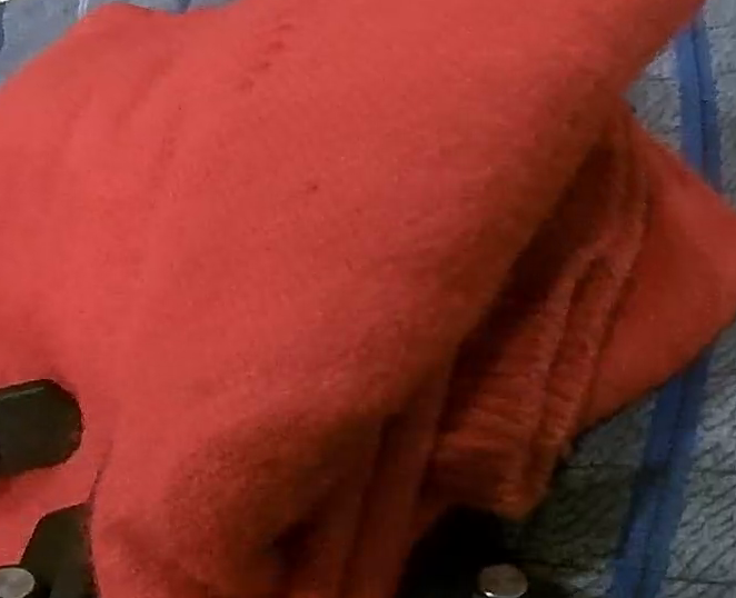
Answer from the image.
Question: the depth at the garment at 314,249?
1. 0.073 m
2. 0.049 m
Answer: 1. 0.073 m

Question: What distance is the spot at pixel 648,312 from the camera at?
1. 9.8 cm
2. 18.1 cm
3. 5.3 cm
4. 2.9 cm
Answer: 1. 9.8 cm

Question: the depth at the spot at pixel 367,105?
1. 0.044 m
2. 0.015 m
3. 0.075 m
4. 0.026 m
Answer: 3. 0.075 m

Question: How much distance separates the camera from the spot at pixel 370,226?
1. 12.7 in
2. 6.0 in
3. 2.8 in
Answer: 3. 2.8 in

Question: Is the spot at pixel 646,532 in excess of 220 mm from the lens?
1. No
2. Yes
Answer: 1. No

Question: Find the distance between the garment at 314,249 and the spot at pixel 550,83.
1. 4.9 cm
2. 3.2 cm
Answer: 2. 3.2 cm

